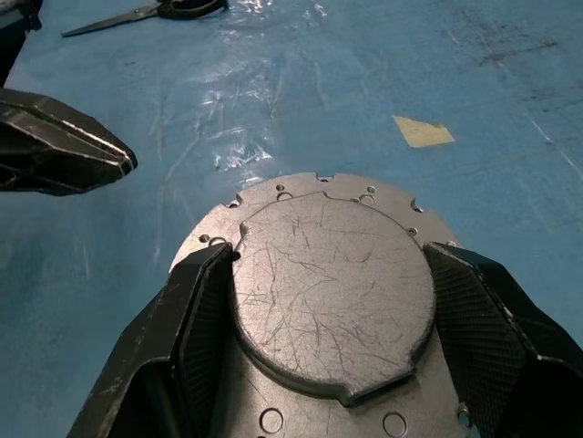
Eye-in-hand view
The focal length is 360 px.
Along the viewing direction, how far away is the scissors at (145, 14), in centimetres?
~31.4 cm
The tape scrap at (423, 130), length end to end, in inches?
~1.1 in
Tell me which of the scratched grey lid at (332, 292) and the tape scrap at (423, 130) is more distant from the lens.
The tape scrap
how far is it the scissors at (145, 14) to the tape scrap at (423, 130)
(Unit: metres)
~0.266 m
